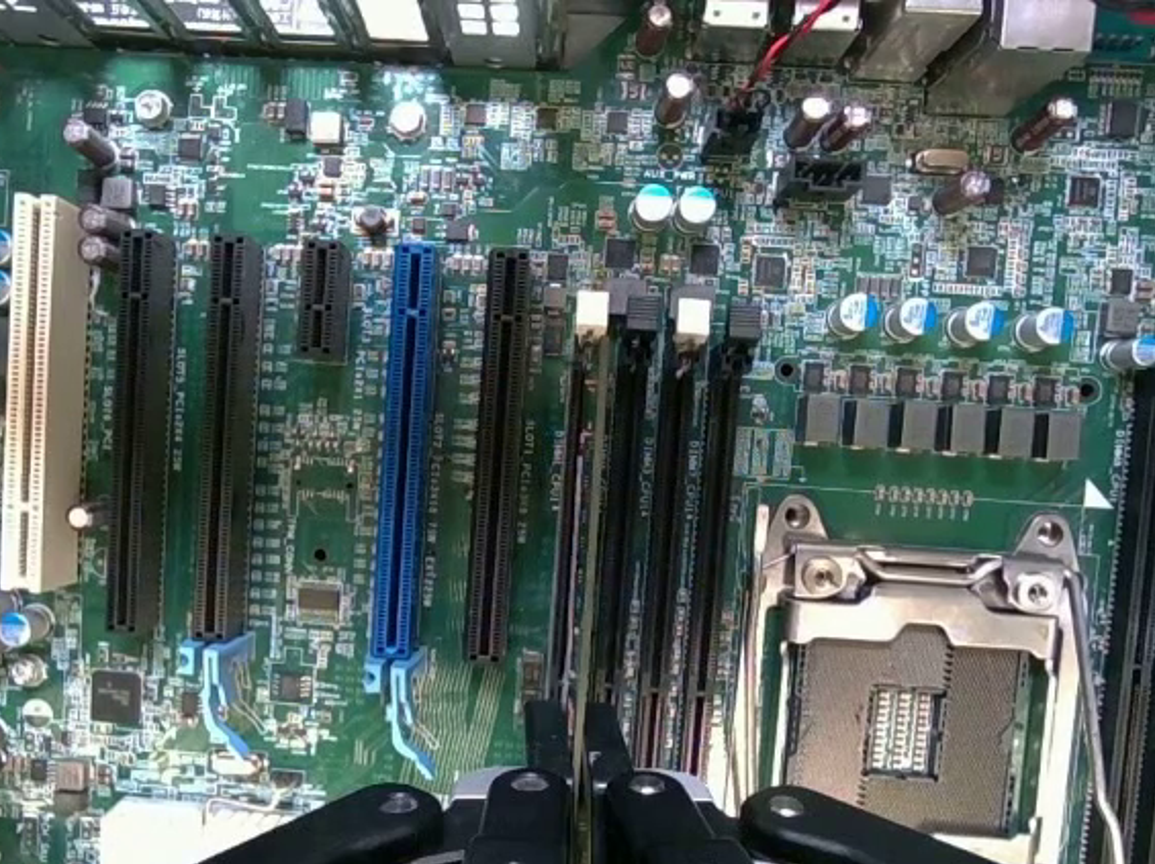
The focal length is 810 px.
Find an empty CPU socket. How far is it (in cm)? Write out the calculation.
Pixel: (898, 703)
Endpoints: (752, 658), (1076, 681)
Size in pixels = √((1076 − 752)² + (681 − 658)²) = 325 px
Physical size ≈ 7.3 cm
Depth = focal length × physical size / size in pixels = 810 × 7.3 / 325 = 18.2 cm
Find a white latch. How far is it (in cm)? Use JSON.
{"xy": [593, 311], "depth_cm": 16.1}
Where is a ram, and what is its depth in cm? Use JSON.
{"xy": [589, 530], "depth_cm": 18.0}
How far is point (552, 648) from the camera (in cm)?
18.4
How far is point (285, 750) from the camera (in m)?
0.19
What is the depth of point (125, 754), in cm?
19.1
